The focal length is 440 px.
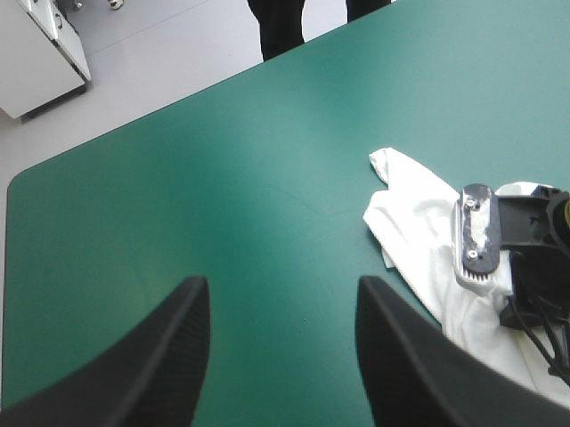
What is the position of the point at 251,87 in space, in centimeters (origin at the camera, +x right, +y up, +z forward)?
(-4.7, 16.6, 70.3)

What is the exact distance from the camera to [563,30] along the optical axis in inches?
23.52

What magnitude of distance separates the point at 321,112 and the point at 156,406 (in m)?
0.58

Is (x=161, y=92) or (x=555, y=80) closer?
(x=555, y=80)

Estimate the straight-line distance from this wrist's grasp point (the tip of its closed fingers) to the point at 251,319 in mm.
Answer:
394

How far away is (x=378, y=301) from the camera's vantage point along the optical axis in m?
0.10

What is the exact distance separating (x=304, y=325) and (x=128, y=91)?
179.7 cm

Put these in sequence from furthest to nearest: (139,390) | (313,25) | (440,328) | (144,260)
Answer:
(313,25) → (144,260) → (440,328) → (139,390)

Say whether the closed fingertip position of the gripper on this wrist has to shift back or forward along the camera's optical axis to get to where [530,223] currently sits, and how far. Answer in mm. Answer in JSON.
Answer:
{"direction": "forward", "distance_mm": 213}

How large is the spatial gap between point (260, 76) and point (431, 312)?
45.0 cm

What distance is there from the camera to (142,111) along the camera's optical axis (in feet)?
6.25

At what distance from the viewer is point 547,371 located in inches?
15.36

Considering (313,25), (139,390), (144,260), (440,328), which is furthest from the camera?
(313,25)

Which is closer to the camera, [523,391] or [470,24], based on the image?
[523,391]

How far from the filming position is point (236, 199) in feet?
1.94

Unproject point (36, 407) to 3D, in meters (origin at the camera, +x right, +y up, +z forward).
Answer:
(-0.034, -0.030, 0.062)

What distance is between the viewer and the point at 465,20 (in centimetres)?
65.7

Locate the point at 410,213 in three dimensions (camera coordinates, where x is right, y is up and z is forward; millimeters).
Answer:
(148, -25, 507)

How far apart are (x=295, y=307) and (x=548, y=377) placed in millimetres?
243

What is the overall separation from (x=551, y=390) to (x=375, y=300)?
382 millimetres

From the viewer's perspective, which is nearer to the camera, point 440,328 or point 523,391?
point 523,391

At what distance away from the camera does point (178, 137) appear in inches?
27.01

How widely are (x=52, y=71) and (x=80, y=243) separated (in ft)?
5.54

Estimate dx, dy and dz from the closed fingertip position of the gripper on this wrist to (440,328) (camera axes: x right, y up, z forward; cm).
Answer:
(15.4, -10.3, 31.3)

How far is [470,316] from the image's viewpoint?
42.2cm

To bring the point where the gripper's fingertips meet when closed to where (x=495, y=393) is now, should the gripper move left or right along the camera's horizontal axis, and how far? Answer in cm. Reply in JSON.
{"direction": "right", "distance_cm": 3.0}

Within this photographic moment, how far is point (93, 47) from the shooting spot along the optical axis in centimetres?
227.7
